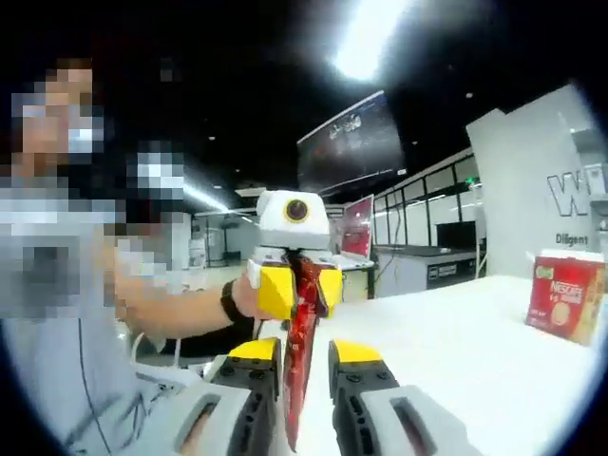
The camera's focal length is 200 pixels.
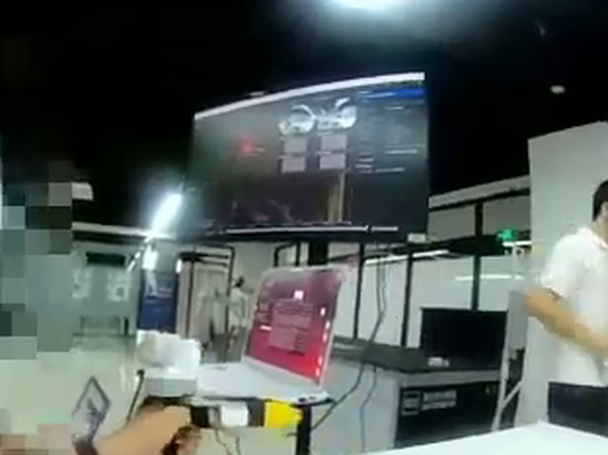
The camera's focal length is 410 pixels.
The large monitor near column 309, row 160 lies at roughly 850 millimeters from the camera.
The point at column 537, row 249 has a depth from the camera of 2700 millimeters.
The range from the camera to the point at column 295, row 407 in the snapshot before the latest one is 96 millimeters.
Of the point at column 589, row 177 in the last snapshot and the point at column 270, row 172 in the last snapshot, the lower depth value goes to the point at column 270, row 172 in the last snapshot.
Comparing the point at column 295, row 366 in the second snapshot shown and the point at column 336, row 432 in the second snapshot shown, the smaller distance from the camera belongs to the point at column 295, row 366 in the second snapshot shown.
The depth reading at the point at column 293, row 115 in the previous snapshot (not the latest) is 2270 millimeters.
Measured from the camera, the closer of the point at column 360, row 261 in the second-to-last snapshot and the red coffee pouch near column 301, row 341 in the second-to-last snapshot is the red coffee pouch near column 301, row 341 in the second-to-last snapshot.
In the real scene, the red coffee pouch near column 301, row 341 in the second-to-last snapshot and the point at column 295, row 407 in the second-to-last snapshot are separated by 49 millimeters, point to point.
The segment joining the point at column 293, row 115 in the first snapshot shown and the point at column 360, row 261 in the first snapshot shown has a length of 2406 millimeters.
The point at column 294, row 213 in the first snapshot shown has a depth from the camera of 211 millimeters.
